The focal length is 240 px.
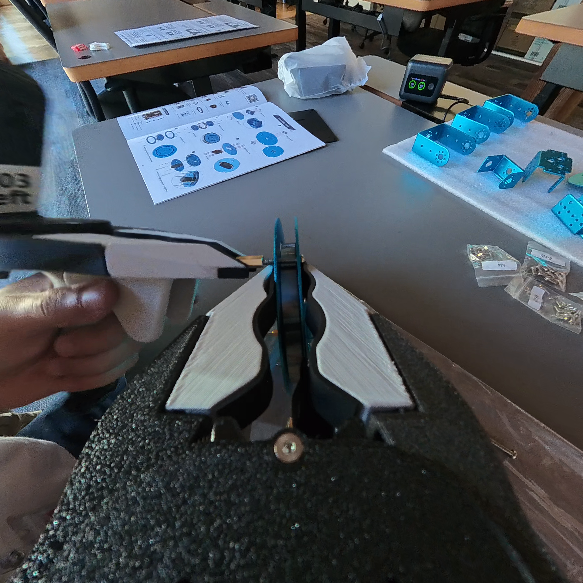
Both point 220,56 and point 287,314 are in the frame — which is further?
point 220,56

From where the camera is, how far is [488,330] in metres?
0.224

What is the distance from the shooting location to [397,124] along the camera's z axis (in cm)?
44.8

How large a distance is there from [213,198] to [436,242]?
0.295 m

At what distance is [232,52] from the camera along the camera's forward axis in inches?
32.87

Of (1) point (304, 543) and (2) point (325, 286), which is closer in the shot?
(1) point (304, 543)

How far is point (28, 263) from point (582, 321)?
40.5cm

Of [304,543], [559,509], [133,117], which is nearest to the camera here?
[304,543]

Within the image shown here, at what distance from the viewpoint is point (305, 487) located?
0.046 m

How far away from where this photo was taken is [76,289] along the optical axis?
0.126 m

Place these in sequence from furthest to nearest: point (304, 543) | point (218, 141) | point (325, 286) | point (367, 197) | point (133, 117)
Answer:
point (133, 117) > point (218, 141) > point (367, 197) > point (325, 286) > point (304, 543)

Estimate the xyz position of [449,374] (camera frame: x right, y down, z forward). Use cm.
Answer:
(13.2, 6.9, 20.4)

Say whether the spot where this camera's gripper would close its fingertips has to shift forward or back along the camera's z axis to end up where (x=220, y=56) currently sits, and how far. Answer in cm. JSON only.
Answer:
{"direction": "forward", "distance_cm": 67.4}

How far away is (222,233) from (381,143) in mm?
316

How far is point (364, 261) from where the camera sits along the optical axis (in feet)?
0.900

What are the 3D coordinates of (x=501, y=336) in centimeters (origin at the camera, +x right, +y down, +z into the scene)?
(18.9, 4.1, 22.0)

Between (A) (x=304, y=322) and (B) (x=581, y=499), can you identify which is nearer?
(A) (x=304, y=322)

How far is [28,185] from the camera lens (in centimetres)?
15.6

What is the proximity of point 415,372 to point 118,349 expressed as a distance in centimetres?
18.0

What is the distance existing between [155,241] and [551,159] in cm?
47.7

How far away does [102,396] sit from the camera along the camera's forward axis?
0.361m

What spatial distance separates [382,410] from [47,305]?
0.159 meters

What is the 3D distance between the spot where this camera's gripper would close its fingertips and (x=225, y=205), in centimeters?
22.8

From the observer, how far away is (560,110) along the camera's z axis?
177.3cm

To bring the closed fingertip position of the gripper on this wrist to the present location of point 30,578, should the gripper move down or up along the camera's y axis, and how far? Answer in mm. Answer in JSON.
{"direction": "down", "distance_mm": 61}

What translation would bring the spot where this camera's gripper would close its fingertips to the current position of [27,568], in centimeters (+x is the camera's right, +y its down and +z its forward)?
(-4.3, 6.1, -11.2)

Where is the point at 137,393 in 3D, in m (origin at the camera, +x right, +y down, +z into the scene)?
(-0.042, 0.028, 0.066)
